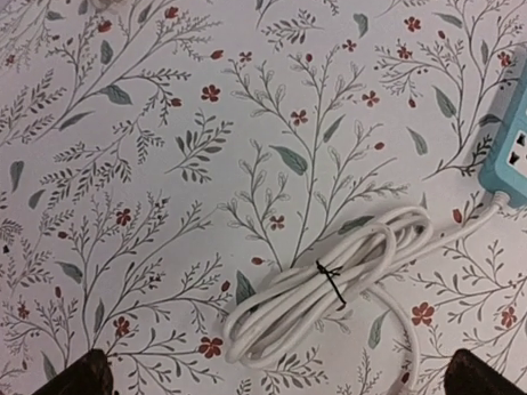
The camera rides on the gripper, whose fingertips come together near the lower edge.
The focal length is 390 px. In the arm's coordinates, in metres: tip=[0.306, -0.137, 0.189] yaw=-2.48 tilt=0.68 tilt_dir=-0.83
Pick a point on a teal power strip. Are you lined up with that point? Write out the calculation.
Teal power strip: pixel (520, 161)
Spot straight below the gripper: (292, 315)
Gap right in the picture ≈ 0.179 m
Gap up in the picture ≈ 0.106 m
Picture right, in the arm's axes = (cos(yaw), sin(yaw)) = (cos(-2.48), sin(-2.48)) = (-0.789, -0.614)
Picture up, in the arm's axes = (-sin(yaw), cos(yaw)) = (0.614, -0.789)
Move = gap right × picture right + gap up × picture up = 0.179 × (-0.789, -0.614) + 0.106 × (0.614, -0.789) = (-0.076, -0.194) m
Target = tip + move = (0.306, -0.137) + (-0.076, -0.194) = (0.230, -0.331) m
Length of the move = √((-0.076)² + (-0.194)²) = 0.208 m
Lined up (within 0.02 m)? 0.208 ≥ 0.02, so no
